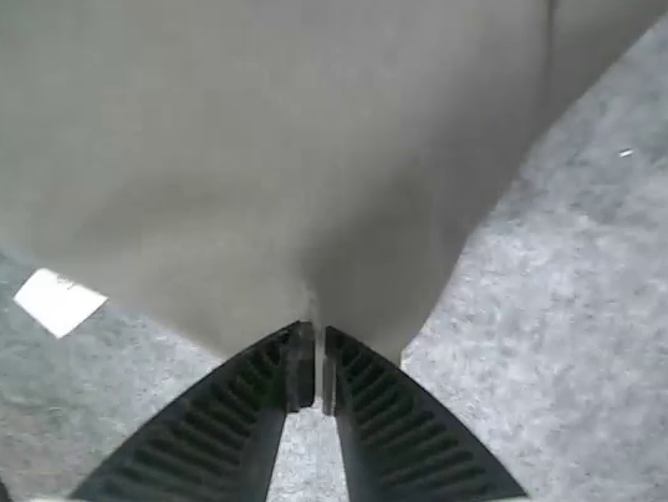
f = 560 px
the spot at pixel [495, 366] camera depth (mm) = 190
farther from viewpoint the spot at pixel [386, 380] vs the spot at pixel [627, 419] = spot at pixel [627, 419]
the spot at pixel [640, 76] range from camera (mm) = 138
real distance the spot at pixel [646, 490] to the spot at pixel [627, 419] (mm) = 45
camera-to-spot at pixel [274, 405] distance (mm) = 110
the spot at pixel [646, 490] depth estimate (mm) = 222
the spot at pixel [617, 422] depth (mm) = 202
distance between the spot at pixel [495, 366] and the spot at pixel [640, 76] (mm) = 100
